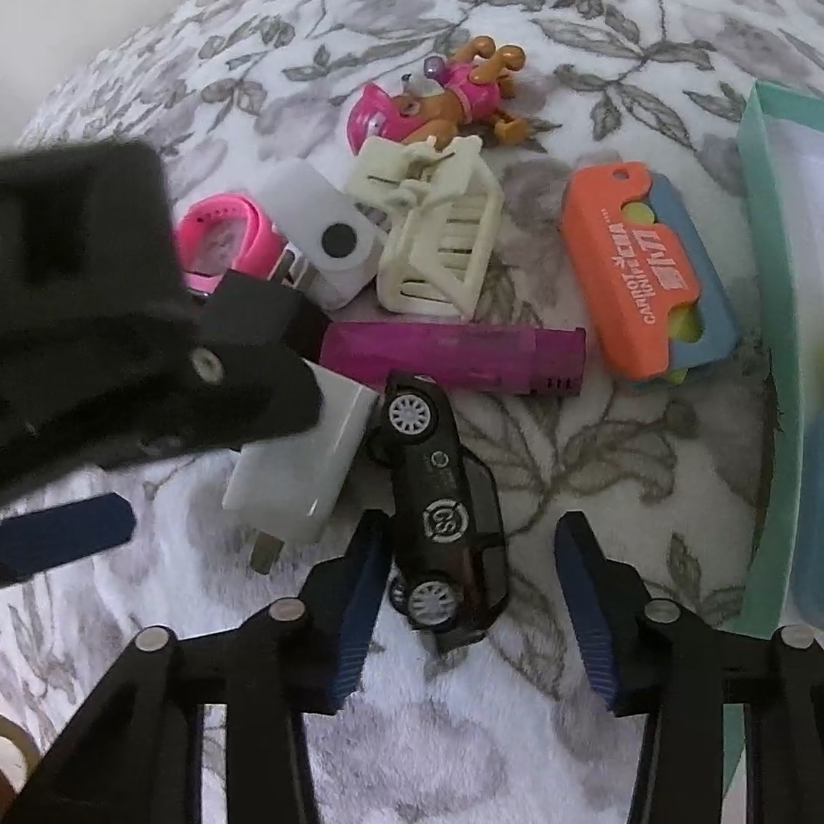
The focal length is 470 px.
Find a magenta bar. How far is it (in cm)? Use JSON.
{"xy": [461, 357], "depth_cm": 13.2}
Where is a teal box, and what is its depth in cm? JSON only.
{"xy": [773, 319], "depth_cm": 11.2}
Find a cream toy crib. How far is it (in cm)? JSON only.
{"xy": [438, 236], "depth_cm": 12.0}
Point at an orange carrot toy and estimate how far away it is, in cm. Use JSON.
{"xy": [644, 274], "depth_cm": 11.6}
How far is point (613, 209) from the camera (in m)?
0.122
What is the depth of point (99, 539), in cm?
11.2
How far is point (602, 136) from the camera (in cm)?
15.5
